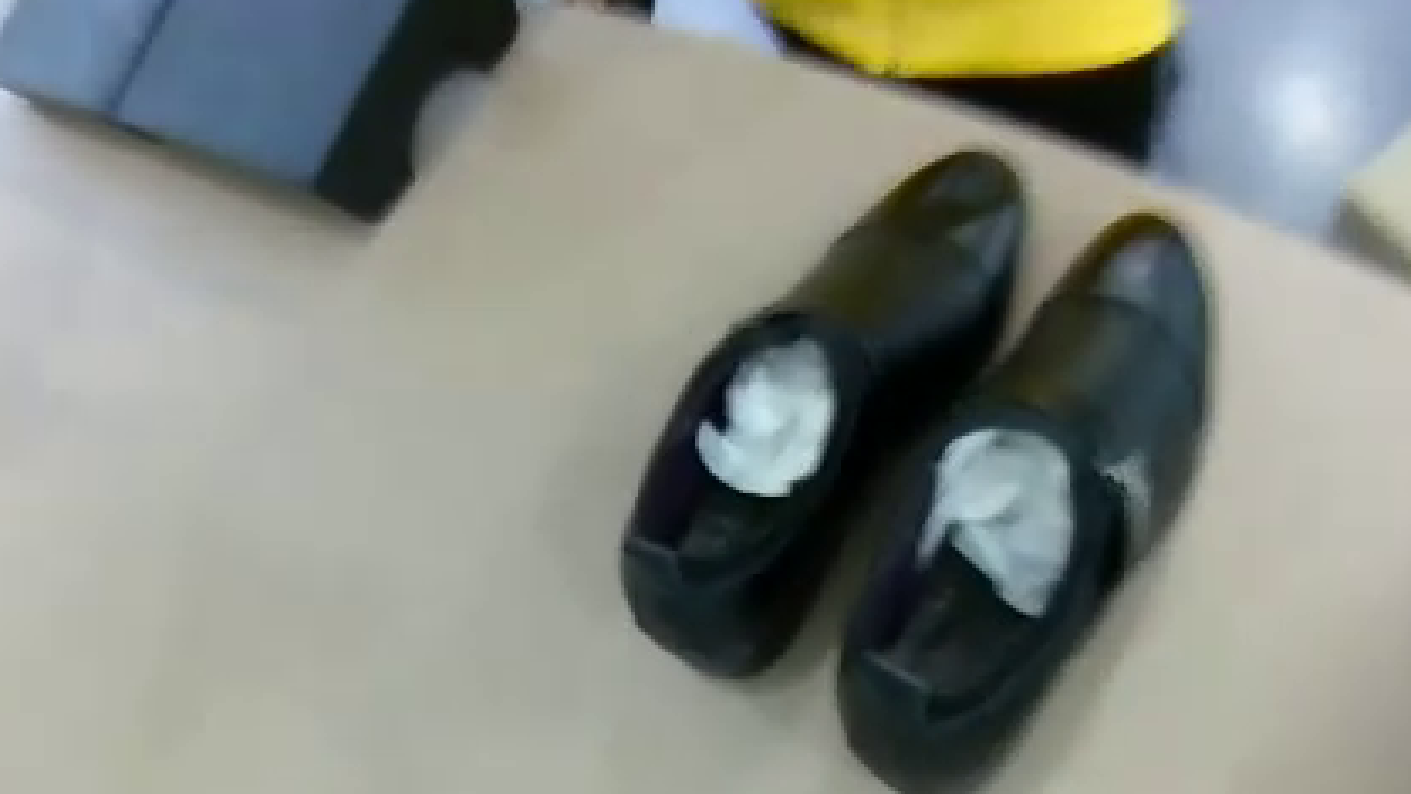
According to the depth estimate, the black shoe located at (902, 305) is 47 cm from the camera.
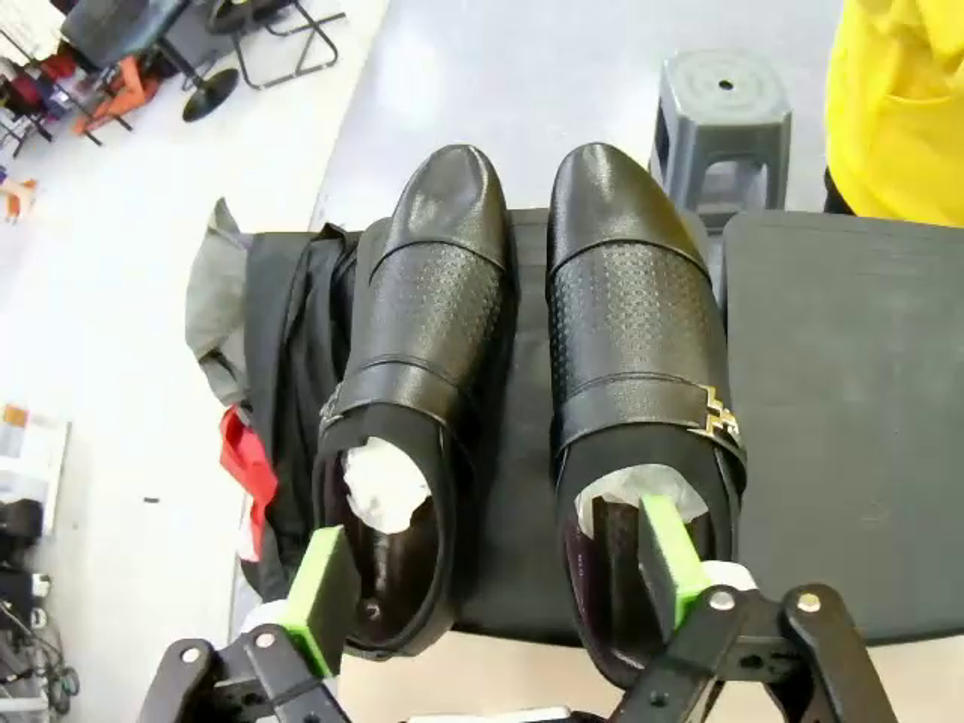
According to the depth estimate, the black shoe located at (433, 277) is 27 cm from the camera.
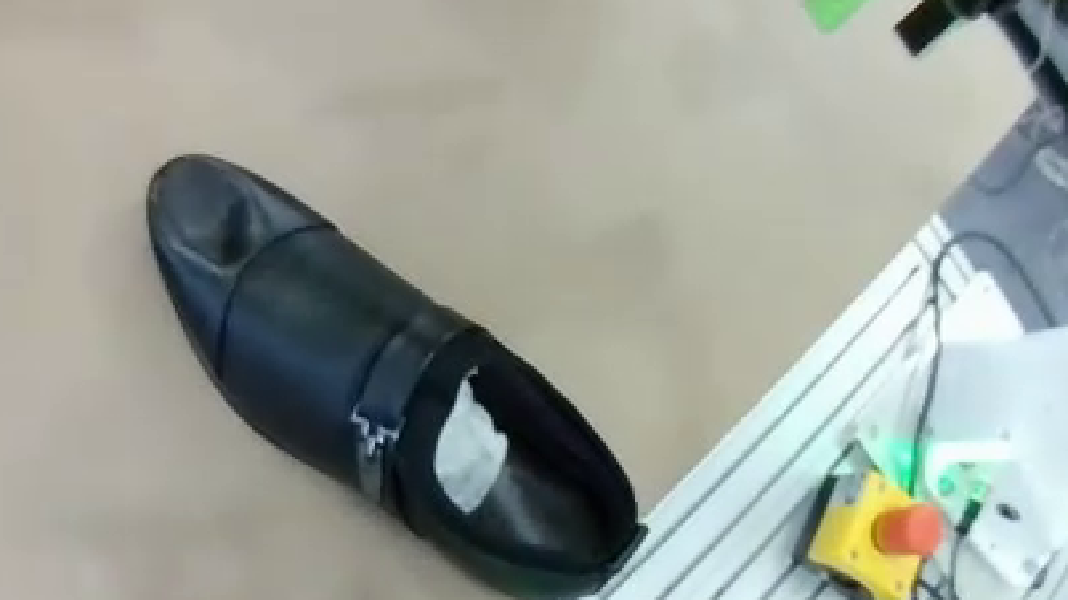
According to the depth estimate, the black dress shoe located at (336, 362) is 39 cm from the camera.
